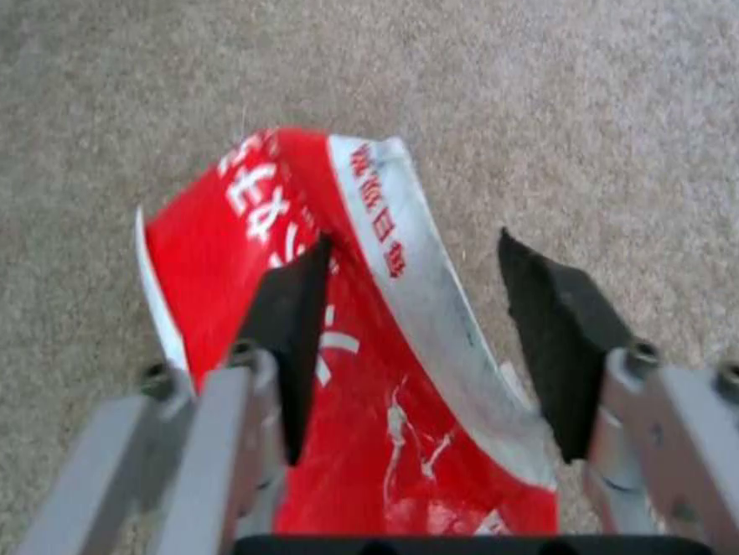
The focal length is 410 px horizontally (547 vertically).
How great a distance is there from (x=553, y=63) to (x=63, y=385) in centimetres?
25.2

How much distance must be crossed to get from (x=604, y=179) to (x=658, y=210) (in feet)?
0.089

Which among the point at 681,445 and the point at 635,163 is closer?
the point at 681,445

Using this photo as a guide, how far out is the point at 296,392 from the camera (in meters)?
0.083

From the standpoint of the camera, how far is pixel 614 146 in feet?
0.659

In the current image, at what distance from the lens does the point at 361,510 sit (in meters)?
0.133

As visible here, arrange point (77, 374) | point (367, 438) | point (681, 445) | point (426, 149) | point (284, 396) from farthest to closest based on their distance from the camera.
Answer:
point (426, 149)
point (77, 374)
point (367, 438)
point (284, 396)
point (681, 445)

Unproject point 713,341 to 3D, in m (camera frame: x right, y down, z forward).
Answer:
(0.148, 0.021, 0.170)

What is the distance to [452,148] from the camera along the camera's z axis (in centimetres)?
19.7

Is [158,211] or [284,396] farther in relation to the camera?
[158,211]

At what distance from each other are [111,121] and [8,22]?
7.6cm

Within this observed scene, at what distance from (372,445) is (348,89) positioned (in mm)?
134

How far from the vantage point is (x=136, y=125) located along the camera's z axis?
0.195m

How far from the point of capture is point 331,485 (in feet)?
0.448

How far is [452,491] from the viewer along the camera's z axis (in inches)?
4.92

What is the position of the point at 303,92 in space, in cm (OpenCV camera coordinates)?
(-3.2, -6.9, 20.4)

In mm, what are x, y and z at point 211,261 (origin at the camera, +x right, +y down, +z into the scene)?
(-57, -4, 149)

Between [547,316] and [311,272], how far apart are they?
59 millimetres

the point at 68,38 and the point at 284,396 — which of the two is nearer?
the point at 284,396

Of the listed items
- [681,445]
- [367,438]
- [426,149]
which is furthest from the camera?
[426,149]

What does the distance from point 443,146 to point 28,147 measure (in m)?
0.191

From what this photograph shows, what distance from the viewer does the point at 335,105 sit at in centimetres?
20.3

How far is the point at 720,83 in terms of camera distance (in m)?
0.216
